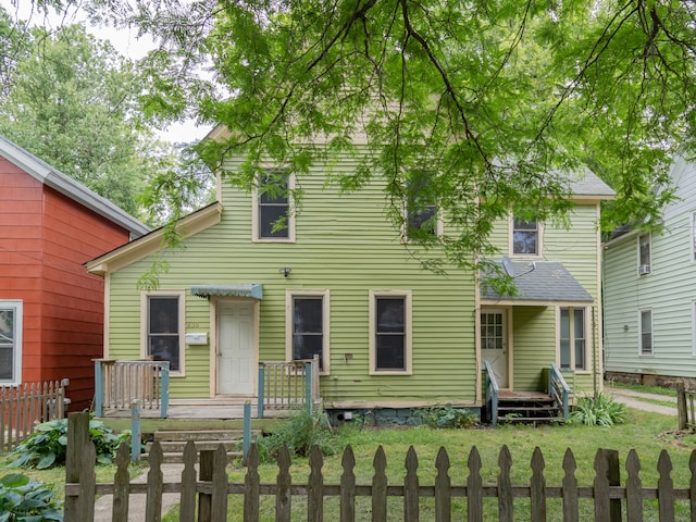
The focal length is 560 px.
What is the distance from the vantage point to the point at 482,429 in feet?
38.1

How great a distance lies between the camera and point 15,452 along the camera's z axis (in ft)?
29.3

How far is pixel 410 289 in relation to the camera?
40.6 ft

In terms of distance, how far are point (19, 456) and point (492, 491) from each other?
8.30m

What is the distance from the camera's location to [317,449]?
139 inches

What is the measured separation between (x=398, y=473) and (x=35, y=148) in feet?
78.0

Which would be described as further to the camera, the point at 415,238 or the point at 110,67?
the point at 110,67

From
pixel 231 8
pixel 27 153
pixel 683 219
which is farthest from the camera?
pixel 683 219

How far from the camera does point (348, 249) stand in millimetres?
12367

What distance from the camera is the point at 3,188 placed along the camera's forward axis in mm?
11336

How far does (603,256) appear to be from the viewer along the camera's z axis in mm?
23359

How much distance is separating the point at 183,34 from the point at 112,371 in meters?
6.81

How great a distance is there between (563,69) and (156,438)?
8380 mm

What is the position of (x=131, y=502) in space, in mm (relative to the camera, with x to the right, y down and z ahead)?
(-2592, 2891, 6734)

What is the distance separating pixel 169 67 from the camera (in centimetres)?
597

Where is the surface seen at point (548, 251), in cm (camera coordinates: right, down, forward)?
(529, -24, 1486)

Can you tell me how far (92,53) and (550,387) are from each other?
2702cm

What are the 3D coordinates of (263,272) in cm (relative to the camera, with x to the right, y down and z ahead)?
(-182, 25, 1217)

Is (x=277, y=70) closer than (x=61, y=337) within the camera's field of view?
Yes

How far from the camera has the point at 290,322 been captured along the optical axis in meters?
12.1

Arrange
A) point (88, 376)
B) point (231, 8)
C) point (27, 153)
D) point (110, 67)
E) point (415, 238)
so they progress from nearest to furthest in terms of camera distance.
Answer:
point (231, 8), point (415, 238), point (27, 153), point (88, 376), point (110, 67)

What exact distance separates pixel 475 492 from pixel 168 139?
1330 inches

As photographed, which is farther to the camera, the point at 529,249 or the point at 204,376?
the point at 529,249
